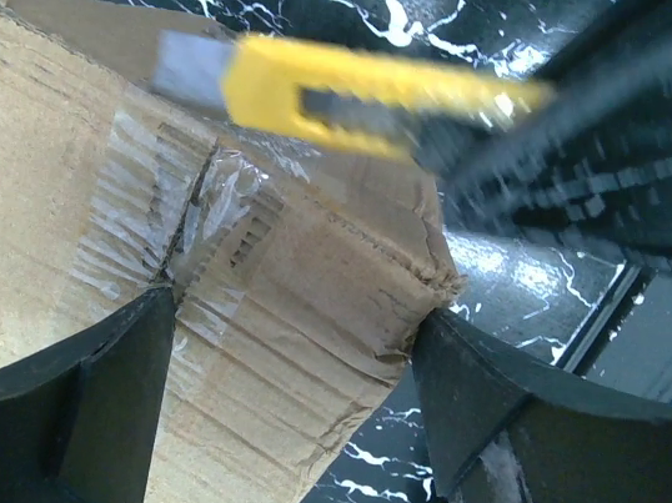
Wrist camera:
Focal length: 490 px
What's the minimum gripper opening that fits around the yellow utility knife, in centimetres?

about 2.1 centimeters

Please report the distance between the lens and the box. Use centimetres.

about 12.9 centimeters

